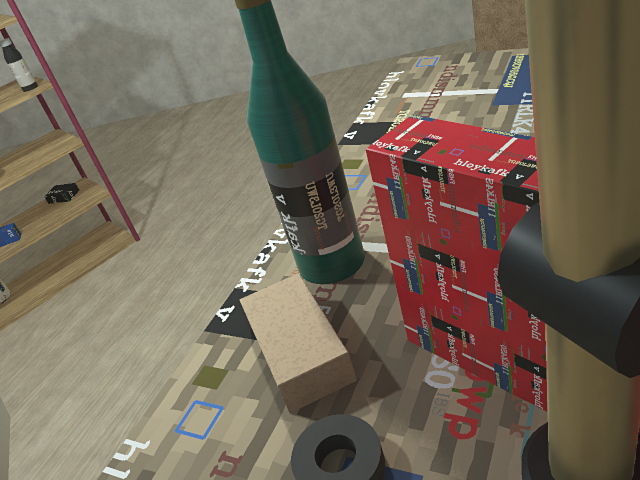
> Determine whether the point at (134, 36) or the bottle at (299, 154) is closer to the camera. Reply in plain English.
Of the point at (134, 36) and the bottle at (299, 154), the shallower in depth is the bottle at (299, 154).
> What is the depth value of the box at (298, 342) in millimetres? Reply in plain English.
Along the camera's viewing axis, the box at (298, 342) is 519 mm out.
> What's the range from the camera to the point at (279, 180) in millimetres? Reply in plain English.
The point at (279, 180) has a depth from the camera of 560 mm.
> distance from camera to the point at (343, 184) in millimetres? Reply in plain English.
The camera is separated from the point at (343, 184) by 586 mm.
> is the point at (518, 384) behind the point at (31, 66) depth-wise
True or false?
false
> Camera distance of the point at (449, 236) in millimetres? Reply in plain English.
The photo places the point at (449, 236) at a depth of 413 mm.
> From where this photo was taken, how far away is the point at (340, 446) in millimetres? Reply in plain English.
Seen from the camera, the point at (340, 446) lies at a depth of 466 mm.
